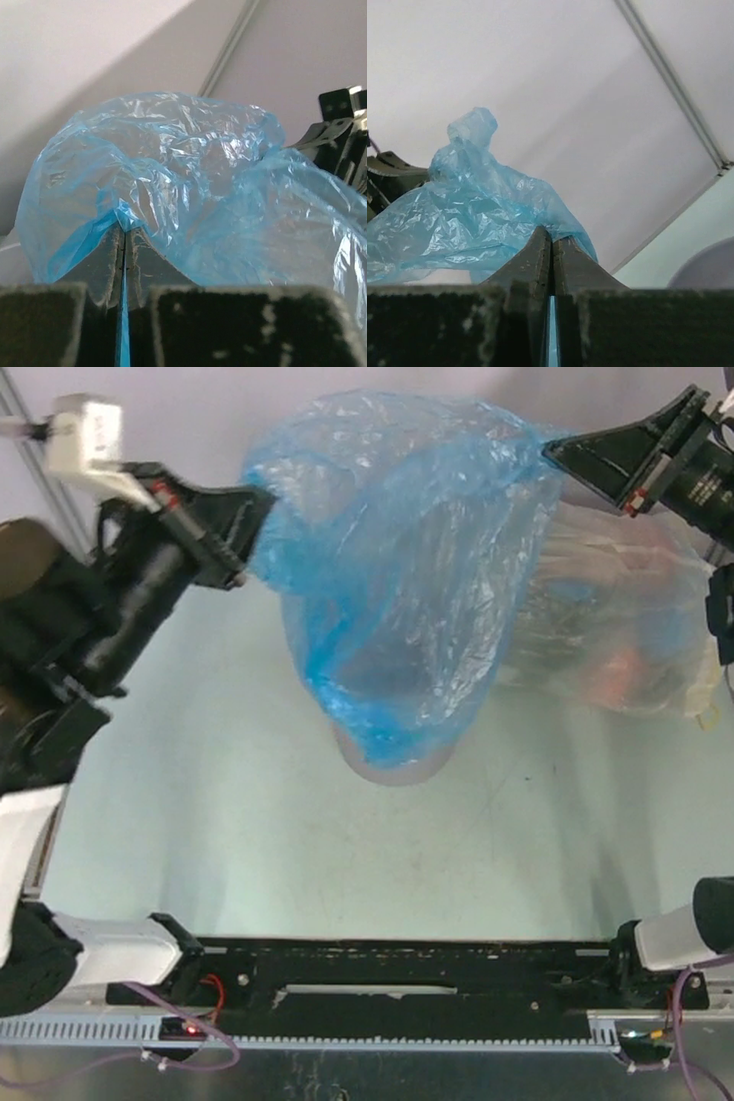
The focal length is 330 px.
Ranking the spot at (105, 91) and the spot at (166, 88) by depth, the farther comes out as the spot at (166, 88).
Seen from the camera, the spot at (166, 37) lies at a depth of 81 centimetres.
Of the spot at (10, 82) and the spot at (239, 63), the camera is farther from the spot at (239, 63).
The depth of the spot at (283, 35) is 90 centimetres.
